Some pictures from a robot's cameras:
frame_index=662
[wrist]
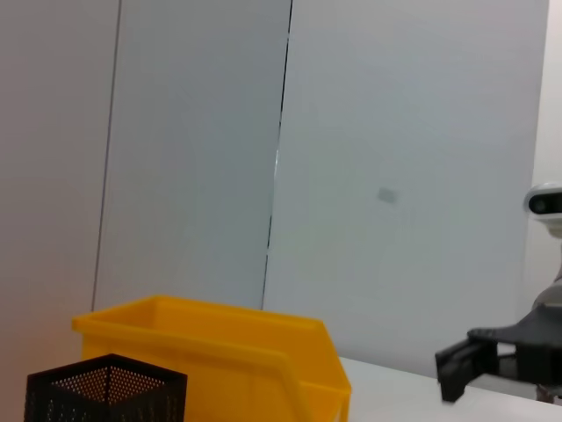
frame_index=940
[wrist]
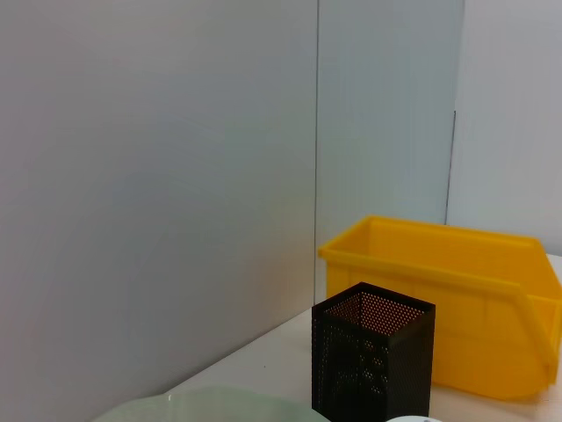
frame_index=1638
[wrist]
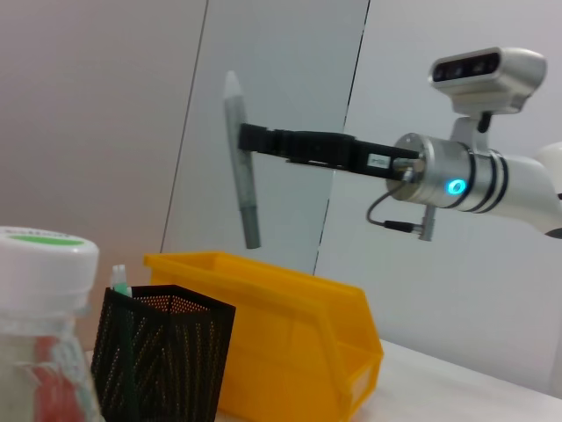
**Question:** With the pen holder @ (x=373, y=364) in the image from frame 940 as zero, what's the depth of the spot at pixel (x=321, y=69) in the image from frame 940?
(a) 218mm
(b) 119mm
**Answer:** a

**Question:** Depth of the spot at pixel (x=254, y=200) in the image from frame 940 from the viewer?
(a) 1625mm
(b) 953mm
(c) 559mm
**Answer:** c

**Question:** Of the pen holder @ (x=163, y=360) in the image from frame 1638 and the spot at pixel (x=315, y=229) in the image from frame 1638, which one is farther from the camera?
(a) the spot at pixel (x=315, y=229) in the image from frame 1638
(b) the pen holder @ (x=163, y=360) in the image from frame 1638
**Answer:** a

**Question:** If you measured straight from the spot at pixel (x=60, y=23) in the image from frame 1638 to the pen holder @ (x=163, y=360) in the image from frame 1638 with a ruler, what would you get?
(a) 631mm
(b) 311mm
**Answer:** b

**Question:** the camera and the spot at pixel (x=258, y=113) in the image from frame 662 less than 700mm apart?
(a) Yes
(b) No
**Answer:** b

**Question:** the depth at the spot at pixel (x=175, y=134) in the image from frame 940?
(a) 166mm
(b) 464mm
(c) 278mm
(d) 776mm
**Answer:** b

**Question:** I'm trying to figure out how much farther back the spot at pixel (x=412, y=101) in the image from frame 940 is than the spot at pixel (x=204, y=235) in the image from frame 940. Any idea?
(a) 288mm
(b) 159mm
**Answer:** a

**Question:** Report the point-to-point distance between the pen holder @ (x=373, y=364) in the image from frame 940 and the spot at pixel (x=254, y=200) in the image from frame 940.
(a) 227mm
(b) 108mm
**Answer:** a

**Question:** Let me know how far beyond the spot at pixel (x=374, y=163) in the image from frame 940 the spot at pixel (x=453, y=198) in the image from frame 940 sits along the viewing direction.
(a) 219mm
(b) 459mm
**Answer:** a

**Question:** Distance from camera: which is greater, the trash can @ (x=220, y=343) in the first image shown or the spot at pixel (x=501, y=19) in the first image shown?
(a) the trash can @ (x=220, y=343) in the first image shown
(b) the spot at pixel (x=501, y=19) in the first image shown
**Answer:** b

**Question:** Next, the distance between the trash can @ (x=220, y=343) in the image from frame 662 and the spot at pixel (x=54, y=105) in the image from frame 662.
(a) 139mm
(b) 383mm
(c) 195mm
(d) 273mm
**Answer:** d

